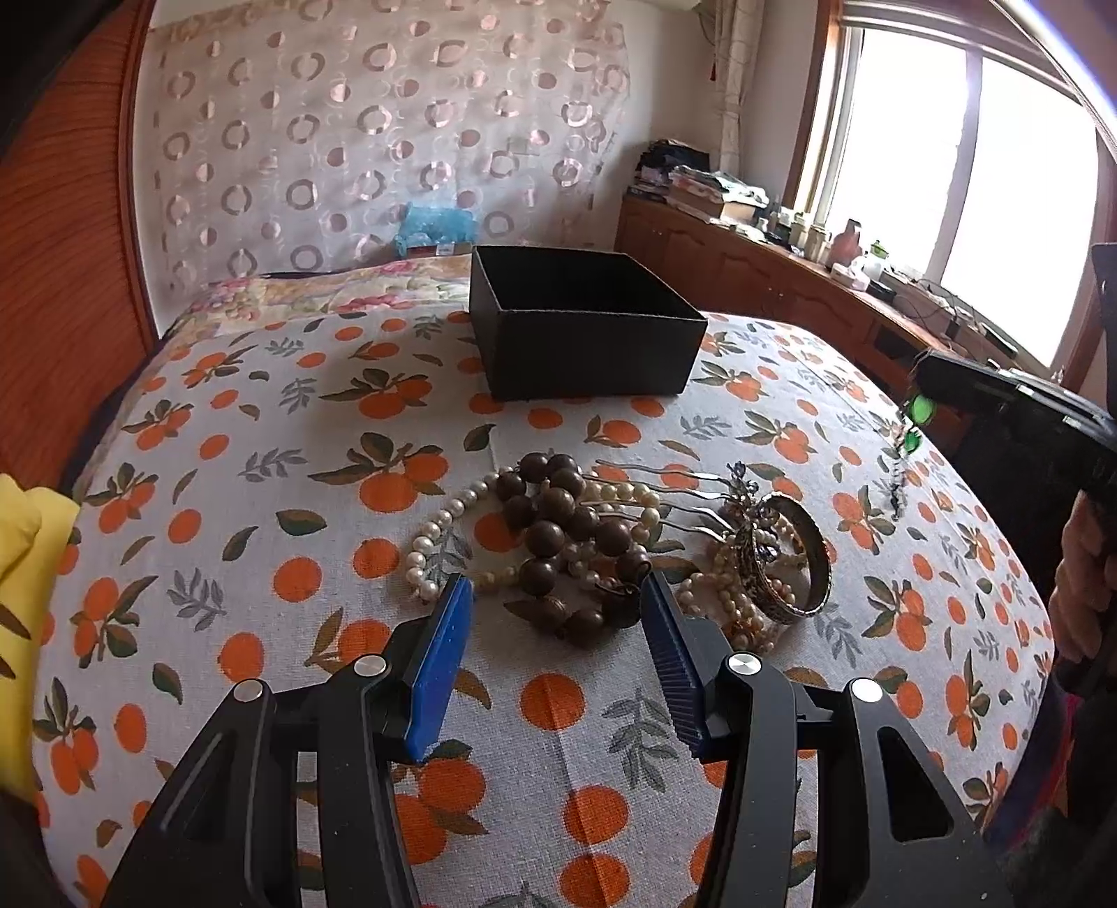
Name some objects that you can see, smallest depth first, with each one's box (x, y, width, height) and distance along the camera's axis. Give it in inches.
black box: [469, 246, 238, 155]; 8.3 in
pink bottle: [826, 219, 37, 51]; 46.0 in
stack of books: [666, 166, 103, 58]; 55.9 in
wooden cabinet: [615, 198, 351, 254]; 61.5 in
blue plastic bag: [394, 204, 82, 54]; 66.4 in

